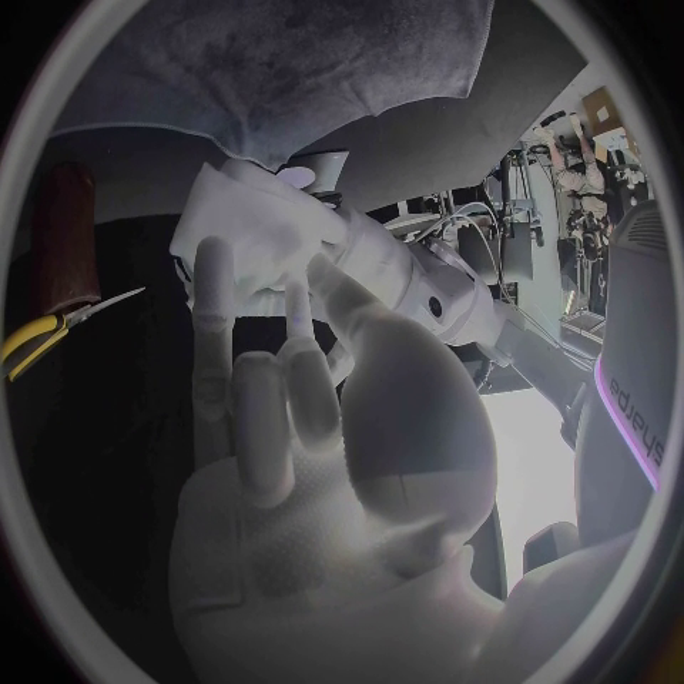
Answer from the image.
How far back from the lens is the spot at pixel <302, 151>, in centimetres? 23.4 cm
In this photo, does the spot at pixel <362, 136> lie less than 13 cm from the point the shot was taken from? No
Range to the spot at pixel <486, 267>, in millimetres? 1056 mm
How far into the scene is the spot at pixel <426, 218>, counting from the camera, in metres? 1.362 m
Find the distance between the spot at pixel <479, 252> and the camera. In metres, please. 1.087 m
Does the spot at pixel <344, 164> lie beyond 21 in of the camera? No
